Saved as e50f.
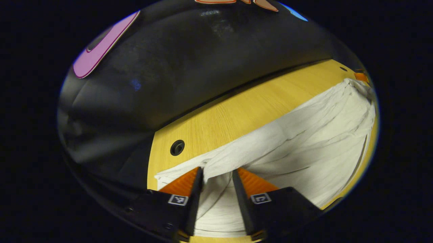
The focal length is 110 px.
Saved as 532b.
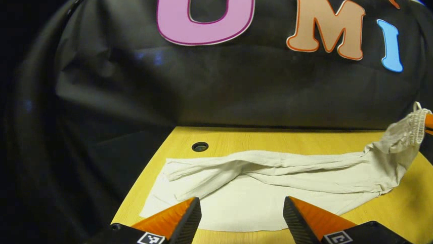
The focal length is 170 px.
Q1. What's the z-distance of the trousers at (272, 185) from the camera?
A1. 12.5 in

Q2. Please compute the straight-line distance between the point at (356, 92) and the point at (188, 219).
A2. 25.3 in

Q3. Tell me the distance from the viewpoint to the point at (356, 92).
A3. 16.4 in

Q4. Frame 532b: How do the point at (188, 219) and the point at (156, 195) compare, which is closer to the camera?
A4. The point at (188, 219)

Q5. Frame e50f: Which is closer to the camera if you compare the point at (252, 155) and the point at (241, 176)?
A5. The point at (241, 176)

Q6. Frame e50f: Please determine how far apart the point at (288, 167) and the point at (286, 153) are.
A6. 0.9 in

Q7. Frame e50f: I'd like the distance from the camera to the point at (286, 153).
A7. 5.2 in

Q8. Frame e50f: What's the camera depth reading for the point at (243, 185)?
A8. 3.4 in

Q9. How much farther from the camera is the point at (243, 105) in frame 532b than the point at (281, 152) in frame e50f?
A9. 15.2 in

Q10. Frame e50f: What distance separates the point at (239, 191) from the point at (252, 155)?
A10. 2.6 in

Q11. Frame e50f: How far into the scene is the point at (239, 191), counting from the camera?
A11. 3.2 in

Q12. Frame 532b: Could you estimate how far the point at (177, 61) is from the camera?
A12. 17.8 in

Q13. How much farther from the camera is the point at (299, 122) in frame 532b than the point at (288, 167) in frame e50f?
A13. 16.2 in

